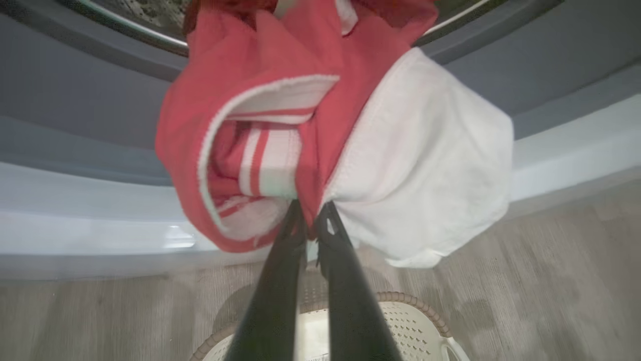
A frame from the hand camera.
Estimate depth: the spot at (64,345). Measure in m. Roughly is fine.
Around 0.35 m.
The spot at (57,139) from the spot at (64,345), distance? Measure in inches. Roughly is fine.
Around 19 in.
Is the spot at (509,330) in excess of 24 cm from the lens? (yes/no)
Yes.
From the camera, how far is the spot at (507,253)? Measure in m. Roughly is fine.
Around 0.49 m.
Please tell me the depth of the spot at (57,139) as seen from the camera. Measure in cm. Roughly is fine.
Around 8 cm.
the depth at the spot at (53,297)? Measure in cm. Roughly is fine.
Around 38 cm.
